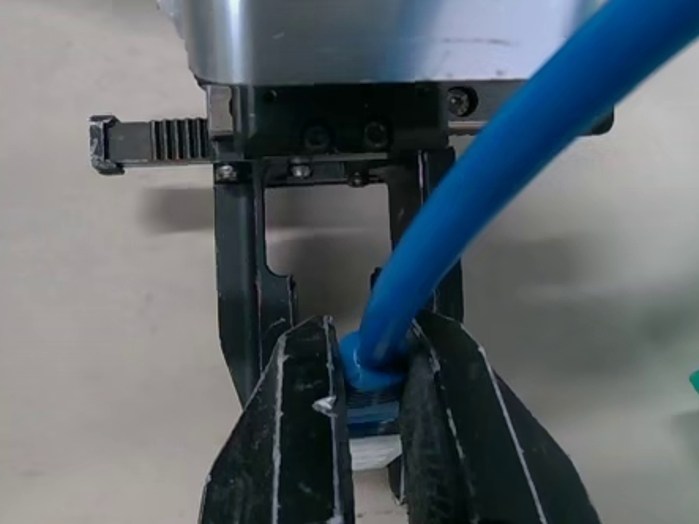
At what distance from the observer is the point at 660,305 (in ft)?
0.506

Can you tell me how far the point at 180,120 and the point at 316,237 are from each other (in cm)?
4.2

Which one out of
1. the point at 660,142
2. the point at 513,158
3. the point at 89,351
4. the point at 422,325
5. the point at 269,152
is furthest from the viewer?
the point at 660,142

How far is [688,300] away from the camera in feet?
0.511

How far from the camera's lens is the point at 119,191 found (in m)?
0.150

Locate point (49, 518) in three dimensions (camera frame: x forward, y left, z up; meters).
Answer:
(0.119, 0.059, -0.051)

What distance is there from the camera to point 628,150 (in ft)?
0.563

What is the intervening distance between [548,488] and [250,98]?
0.237 feet

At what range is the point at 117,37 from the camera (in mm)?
168

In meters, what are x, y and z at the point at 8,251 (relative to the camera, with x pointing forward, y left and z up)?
(0.140, 0.080, 0.002)

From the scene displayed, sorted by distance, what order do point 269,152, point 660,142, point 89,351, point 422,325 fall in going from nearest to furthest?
point 422,325 → point 269,152 → point 89,351 → point 660,142

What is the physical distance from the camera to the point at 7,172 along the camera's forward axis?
0.148 m

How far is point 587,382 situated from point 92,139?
0.124 m

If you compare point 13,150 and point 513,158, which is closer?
point 513,158

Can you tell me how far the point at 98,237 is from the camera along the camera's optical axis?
0.144 meters

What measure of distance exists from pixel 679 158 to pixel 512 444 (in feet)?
0.448

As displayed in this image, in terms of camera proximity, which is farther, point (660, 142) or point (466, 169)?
point (660, 142)

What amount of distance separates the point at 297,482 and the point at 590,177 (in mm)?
133

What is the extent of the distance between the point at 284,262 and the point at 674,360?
94 mm

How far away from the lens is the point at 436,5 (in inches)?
3.11

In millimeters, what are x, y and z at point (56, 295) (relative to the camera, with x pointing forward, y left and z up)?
(138, 67, -8)

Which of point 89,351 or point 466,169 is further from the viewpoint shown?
point 89,351

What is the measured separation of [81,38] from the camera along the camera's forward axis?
166 mm
